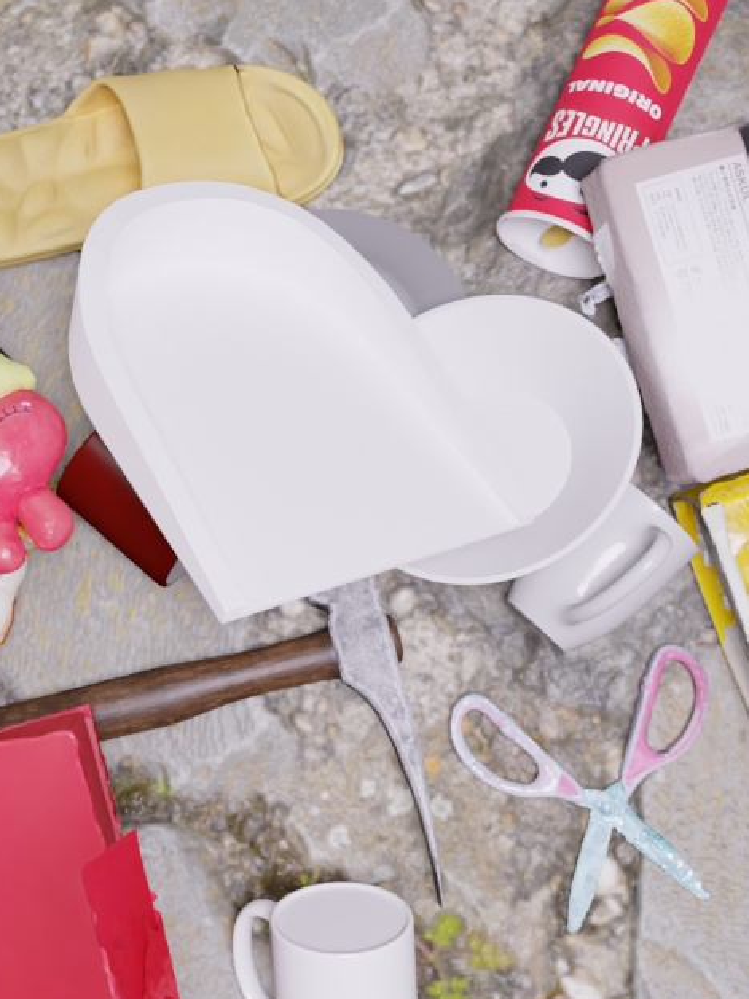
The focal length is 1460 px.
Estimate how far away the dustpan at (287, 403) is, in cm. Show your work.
Opposite edges: (178, 182), (419, 562)
True size ≈ 24.2 cm
Size in the image = sqrt((419 - 178)^2 + (562 - 182)^2) = 450 px
Distance from the camera = focal length * true size / size in the image = 1460 * 24.2 / 450 = 78.5 cm
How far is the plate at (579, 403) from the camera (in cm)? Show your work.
Opposite edges: (505, 294), (505, 580)
True size ≈ 16.1 cm
Size in the image = 580 - 294 = 286 px
Distance from the camera = focal length * true size / size in the image = 1460 * 16.1 / 286 = 82.2 cm
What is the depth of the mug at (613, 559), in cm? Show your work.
Opposite edges: (537, 628), (672, 518)
True size ≈ 9.5 cm
Size in the image = sqrt((672 - 537)^2 + (628 - 518)^2) = 174 px
Distance from the camera = focal length * true size / size in the image = 1460 * 9.5 / 174 = 79.7 cm
